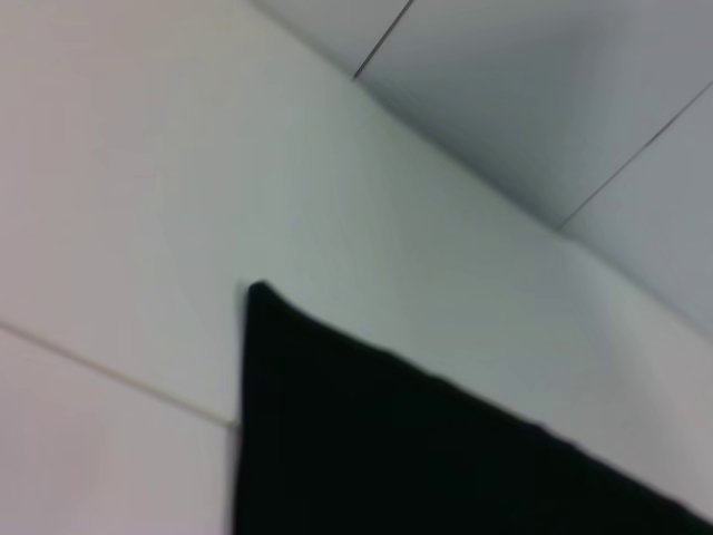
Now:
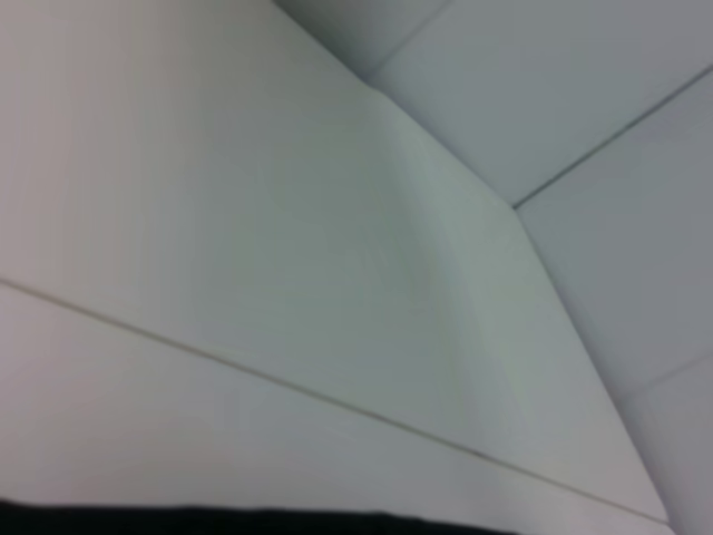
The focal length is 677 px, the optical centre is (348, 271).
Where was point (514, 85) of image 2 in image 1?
out of view
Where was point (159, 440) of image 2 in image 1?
out of view
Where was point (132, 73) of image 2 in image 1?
[346, 229]
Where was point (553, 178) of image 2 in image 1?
out of view
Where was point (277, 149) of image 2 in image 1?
[482, 295]
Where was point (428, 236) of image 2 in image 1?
[651, 385]
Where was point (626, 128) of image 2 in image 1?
out of view
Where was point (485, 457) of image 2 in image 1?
out of view
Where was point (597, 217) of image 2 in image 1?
out of view
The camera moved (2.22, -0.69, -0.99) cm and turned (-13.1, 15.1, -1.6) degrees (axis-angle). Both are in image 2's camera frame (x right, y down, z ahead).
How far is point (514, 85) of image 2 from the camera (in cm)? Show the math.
Match in image 1: out of view, so can't triangulate
Estimated depth ≈ 99.0 cm
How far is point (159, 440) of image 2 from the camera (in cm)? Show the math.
Match in image 1: out of view, so can't triangulate
Estimated depth ≈ 32.2 cm
